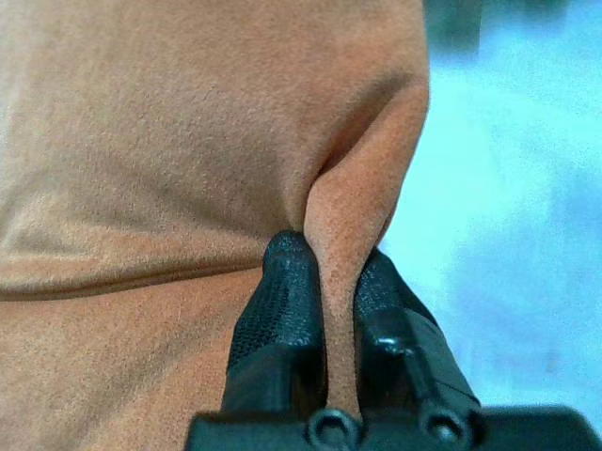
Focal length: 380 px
Work out how far the spot at <240, 35> is from the camera's viewpoint. Use centimeters. Roughly is fine.
Answer:
8 cm.
At what distance from the camera does the spot at <78, 147> appear in centimeters? Roughly is fine.
Answer:
10 cm.
Say how far the spot at <78, 147> is from the spot at <377, 115>. Use centimeters. Roughly is fine.
Answer:
8 cm.
How much greater is the camera distance to the spot at <117, 299> than to the spot at <229, 369> in centimeters? Roughly is fine.
Answer:
5 cm.
